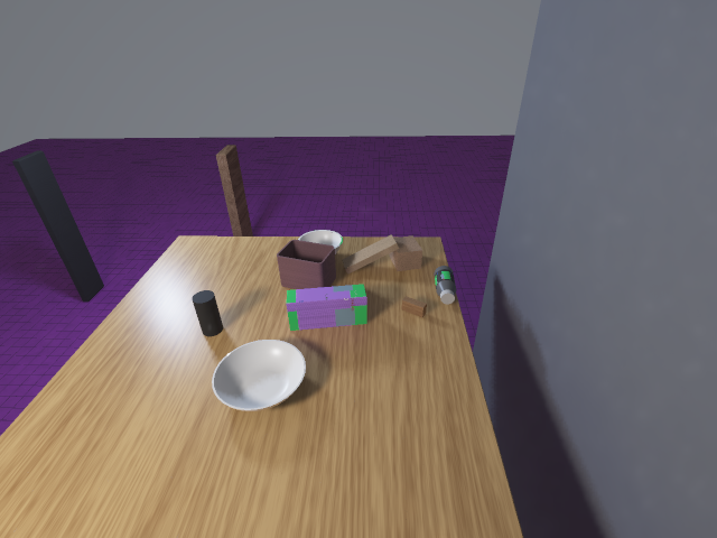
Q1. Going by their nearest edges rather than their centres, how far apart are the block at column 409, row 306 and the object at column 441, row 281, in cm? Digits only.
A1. 4.1

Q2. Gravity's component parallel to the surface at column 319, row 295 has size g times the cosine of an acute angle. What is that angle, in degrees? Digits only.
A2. 88

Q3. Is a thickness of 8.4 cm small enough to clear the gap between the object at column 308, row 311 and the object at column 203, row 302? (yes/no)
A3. yes

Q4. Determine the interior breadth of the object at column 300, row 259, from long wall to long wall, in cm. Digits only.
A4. 7.7

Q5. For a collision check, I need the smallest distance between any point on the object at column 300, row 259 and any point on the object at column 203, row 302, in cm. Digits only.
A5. 17.3

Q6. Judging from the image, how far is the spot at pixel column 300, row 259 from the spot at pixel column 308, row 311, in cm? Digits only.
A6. 23.1

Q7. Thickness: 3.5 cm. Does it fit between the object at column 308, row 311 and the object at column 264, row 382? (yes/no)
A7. yes

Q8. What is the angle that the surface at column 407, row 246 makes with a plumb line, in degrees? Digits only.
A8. 89

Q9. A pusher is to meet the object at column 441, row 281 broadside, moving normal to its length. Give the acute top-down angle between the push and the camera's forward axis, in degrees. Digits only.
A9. 85

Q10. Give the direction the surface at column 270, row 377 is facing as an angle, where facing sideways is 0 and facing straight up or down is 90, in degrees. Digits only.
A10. 90

